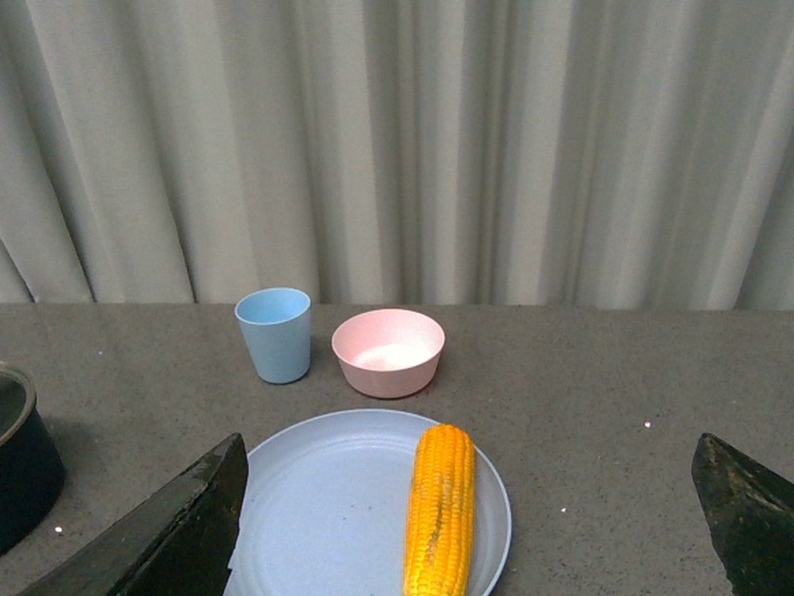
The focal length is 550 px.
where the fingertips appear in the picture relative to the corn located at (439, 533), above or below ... above
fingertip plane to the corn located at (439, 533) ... 17.0 centimetres
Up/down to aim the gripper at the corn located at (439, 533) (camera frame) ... down
